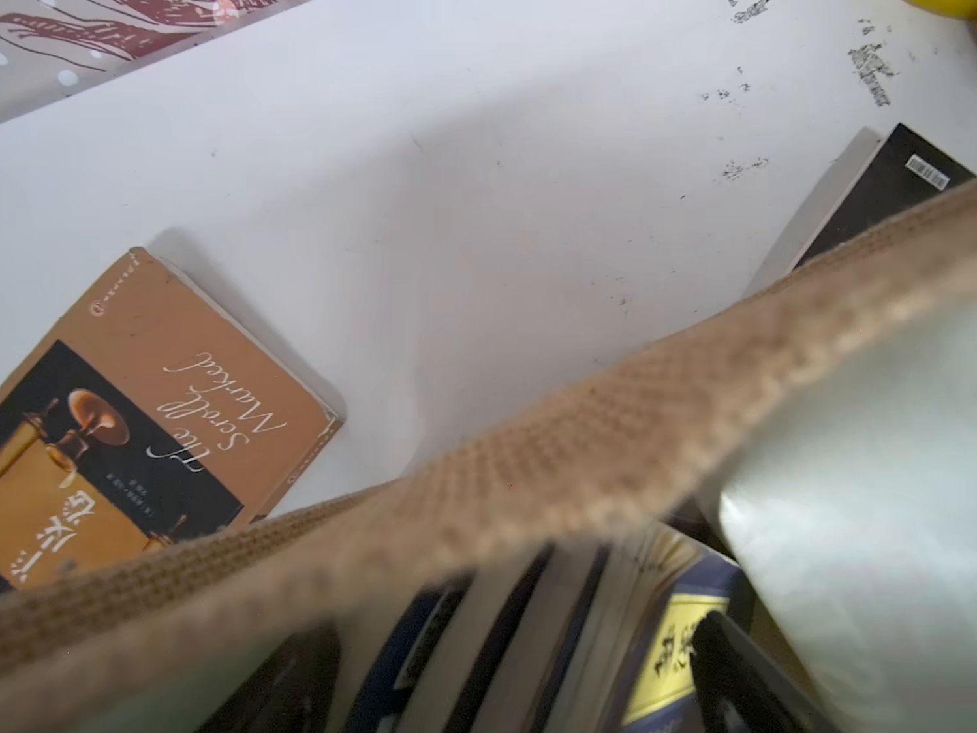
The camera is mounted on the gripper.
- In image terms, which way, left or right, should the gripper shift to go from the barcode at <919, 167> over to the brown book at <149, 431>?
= left
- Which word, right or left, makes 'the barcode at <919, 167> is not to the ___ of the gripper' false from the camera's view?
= right
